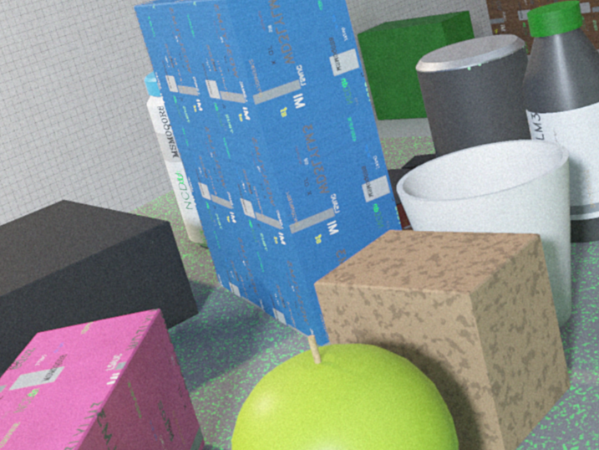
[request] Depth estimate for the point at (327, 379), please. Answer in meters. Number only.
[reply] 0.348
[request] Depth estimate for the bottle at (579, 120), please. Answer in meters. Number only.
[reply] 0.571
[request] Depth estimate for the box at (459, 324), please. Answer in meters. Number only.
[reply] 0.394
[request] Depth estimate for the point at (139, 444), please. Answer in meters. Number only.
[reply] 0.408
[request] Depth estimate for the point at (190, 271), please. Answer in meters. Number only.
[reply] 0.739
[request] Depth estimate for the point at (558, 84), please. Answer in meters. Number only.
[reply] 0.568
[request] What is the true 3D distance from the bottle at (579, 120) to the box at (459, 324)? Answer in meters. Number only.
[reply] 0.225
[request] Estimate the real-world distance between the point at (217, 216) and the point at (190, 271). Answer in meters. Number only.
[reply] 0.111
